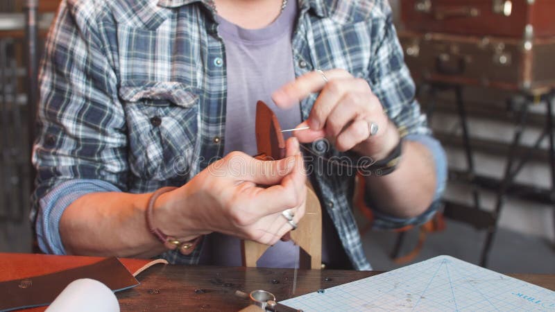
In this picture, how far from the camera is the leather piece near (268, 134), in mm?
1178 millimetres.
